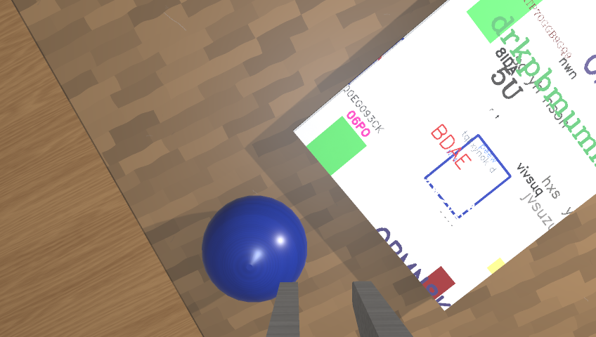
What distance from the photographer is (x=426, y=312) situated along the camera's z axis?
0.294 metres

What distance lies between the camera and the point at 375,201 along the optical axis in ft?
0.866

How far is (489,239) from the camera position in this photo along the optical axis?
0.268 meters

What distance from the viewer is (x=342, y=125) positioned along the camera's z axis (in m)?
0.257

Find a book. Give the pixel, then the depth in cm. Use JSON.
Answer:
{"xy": [468, 135], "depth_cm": 25.9}

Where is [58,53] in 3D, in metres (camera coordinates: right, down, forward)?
(-0.162, -0.078, 0.267)

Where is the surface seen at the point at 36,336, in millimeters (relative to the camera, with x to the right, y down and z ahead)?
(-741, 476, 1114)

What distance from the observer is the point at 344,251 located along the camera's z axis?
287mm

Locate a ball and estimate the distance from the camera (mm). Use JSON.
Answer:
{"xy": [254, 248], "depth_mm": 219}

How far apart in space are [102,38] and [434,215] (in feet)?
0.835

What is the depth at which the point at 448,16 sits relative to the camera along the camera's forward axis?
0.818ft

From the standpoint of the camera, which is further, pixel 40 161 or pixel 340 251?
pixel 40 161

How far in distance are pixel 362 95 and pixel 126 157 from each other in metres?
0.169

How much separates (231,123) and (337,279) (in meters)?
0.137

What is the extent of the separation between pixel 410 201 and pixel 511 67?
4.25 inches

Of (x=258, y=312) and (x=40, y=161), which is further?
(x=40, y=161)

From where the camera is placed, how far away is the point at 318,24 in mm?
267

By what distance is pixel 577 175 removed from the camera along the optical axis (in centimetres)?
26.3
